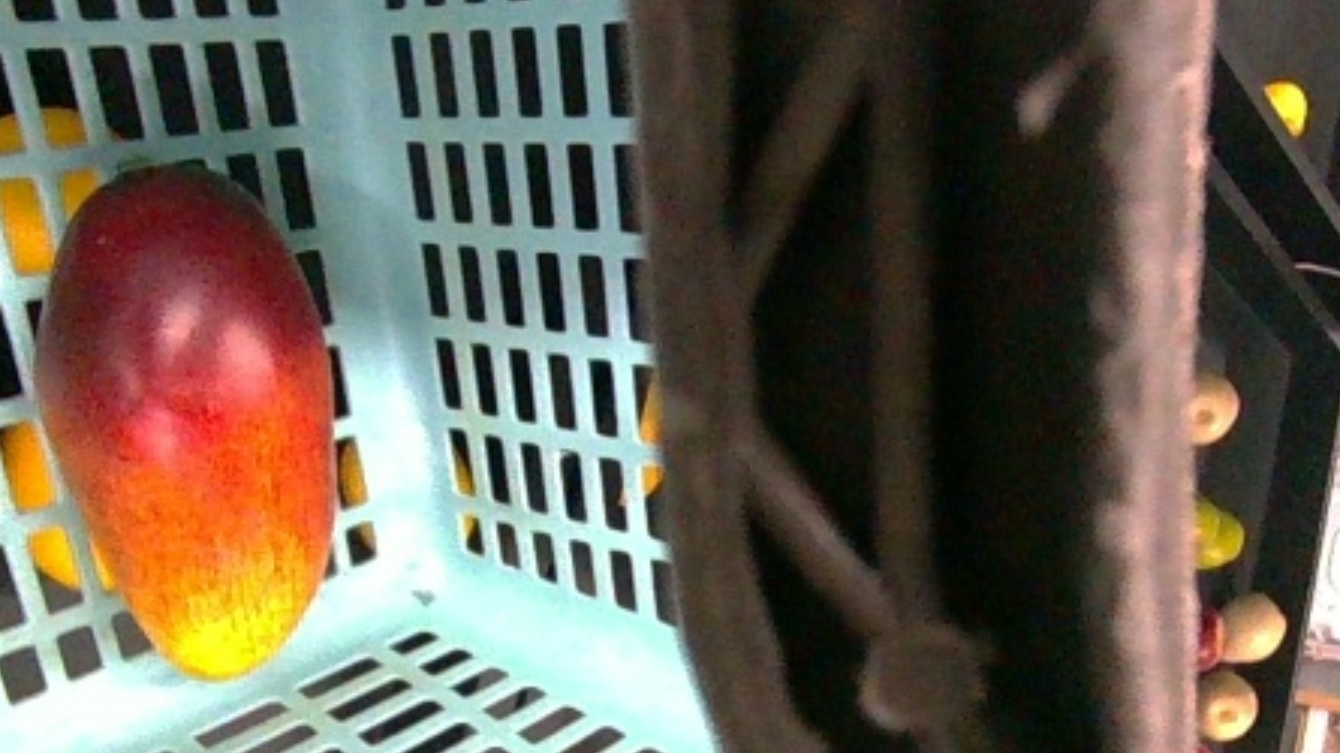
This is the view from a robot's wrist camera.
Input: How far does the camera sit from the red-and-orange mango @ [185, 423], in centimetres?
Output: 25.2
Input: From the image, estimate how long the red-and-orange mango @ [185, 423] really is. Answer in centimetres.
Output: 11.8
